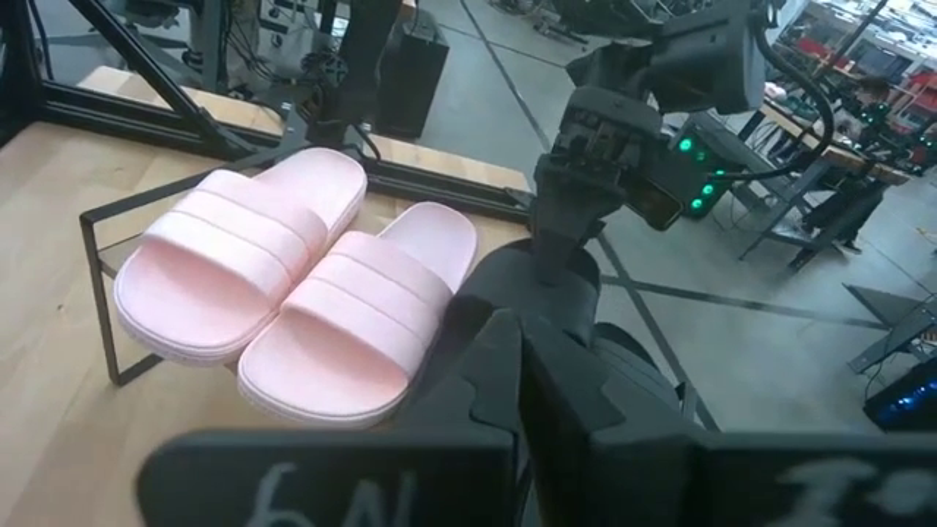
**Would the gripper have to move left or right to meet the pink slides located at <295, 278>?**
left

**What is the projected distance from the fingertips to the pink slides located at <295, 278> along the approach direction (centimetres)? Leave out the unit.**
18.2

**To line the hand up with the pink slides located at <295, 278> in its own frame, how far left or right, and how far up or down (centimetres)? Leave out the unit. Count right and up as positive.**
-12.3, -6.1

